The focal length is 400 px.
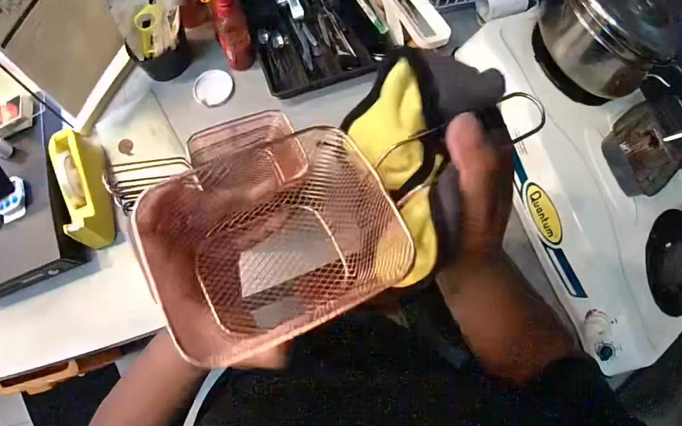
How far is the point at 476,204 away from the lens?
211mm

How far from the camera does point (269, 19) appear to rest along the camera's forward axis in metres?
0.714

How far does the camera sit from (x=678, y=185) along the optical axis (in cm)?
61.4

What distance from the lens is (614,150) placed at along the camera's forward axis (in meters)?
0.580

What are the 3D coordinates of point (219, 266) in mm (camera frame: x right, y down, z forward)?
(-82, 37, 261)

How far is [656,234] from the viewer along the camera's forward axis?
0.596 meters

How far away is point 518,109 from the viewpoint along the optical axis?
0.642 metres

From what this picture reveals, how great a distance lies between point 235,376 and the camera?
285 mm

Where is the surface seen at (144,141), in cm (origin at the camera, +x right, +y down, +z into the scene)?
(-35.6, -12.5, 65.2)

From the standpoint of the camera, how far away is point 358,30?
2.395 ft

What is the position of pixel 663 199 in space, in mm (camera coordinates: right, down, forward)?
(662, -11, 615)

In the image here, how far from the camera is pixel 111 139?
2.140ft
